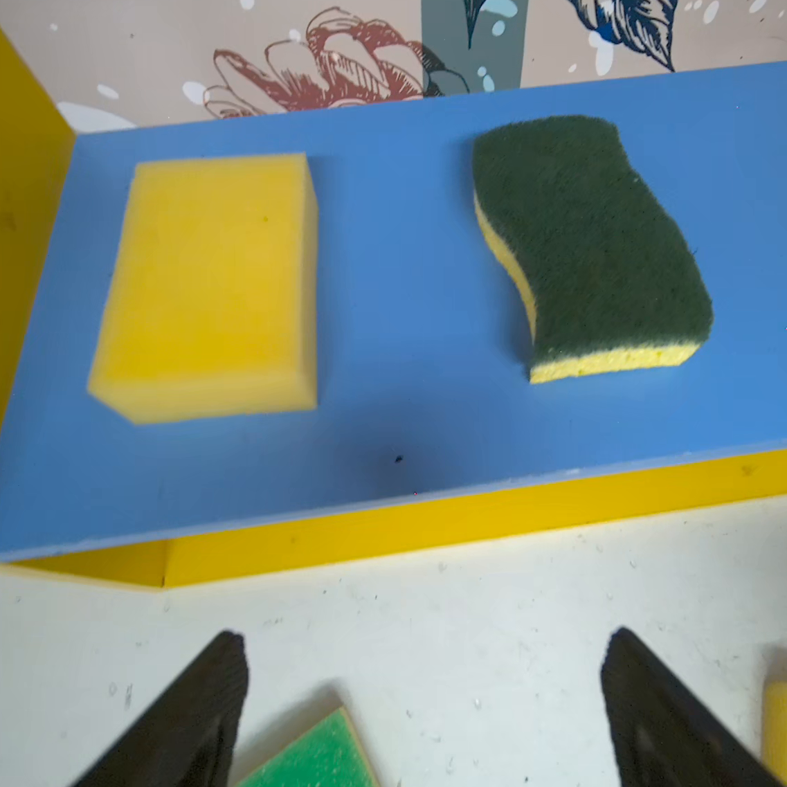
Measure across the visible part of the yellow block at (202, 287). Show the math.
Physical span ≈ 10.0 cm
Edge pixels: (202, 160), (202, 416)
Span in pixels = 416 − 160 = 256 px
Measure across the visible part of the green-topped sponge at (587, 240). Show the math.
Physical span ≈ 11.3 cm
Edge pixels: (547, 118), (630, 368)
Span in pixels = √((630 − 547)² + (368 − 118)²) = 263 px
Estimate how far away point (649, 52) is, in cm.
40.7
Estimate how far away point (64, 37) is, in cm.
34.4
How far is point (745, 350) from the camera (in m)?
0.189
